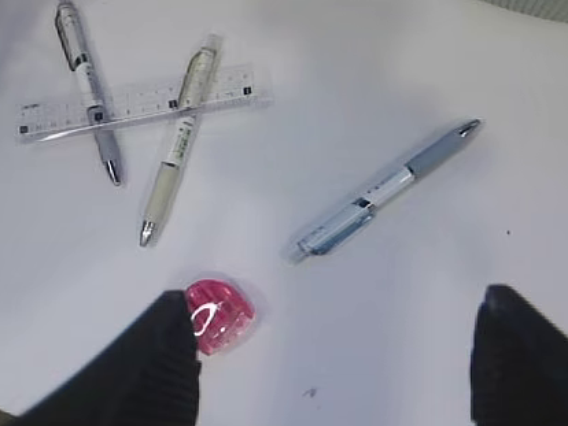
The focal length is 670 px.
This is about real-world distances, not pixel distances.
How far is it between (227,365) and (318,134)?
6.09 inches

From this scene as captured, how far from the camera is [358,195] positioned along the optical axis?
425 mm

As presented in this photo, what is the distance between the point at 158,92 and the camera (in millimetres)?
455

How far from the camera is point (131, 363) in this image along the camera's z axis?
0.309 ft

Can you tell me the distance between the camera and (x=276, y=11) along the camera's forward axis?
0.459m

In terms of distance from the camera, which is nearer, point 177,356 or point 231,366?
point 177,356

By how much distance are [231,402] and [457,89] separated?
0.789 ft

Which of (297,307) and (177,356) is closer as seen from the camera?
(177,356)

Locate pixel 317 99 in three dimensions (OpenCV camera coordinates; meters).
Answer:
(0.022, -0.076, 0.442)

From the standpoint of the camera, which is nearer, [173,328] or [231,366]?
[173,328]

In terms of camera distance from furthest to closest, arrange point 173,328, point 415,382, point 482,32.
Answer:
1. point 482,32
2. point 415,382
3. point 173,328

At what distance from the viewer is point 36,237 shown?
456 mm

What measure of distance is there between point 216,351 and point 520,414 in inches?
12.95

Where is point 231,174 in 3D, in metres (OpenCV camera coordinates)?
(-0.034, -0.025, 0.442)

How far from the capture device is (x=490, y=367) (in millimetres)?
107

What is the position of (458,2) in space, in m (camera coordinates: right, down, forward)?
(0.117, -0.142, 0.439)

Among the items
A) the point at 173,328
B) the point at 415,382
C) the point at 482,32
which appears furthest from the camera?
the point at 482,32

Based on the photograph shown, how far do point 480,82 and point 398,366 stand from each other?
18.7 centimetres

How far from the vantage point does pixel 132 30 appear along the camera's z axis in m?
0.474

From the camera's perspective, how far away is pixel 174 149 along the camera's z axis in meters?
0.442

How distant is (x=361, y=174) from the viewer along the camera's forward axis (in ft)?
1.403

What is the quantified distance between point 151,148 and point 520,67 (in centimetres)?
24.8

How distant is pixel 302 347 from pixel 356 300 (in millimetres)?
43
